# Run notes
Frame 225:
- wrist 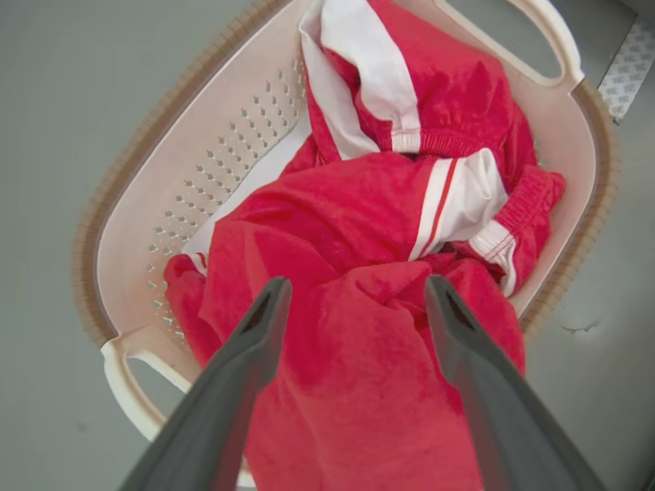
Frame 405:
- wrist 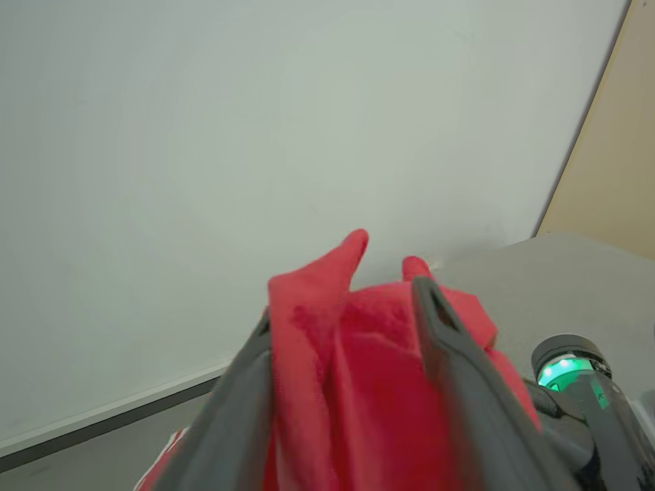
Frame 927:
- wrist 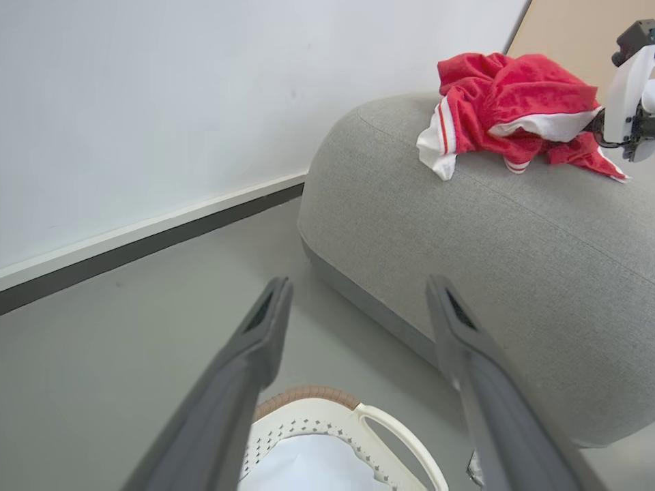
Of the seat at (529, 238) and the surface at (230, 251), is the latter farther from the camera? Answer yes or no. yes
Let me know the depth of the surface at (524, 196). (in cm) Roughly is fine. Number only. 36
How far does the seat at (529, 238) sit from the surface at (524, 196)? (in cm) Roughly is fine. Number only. 5
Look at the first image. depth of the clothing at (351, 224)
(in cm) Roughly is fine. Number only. 21
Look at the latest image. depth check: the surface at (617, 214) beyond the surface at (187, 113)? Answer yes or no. no
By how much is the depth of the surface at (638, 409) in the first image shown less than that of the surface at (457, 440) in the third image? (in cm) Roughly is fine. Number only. 16
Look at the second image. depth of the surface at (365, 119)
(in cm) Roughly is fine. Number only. 72
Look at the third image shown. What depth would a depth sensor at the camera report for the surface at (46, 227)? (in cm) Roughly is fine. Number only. 45
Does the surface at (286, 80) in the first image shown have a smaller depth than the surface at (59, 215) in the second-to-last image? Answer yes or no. yes
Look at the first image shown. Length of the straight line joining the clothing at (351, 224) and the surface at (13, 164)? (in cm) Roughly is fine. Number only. 38
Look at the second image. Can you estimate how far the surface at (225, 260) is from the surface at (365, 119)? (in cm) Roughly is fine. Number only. 42
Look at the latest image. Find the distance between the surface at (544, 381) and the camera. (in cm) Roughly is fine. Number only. 36
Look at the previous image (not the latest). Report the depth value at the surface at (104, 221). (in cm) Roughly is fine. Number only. 51
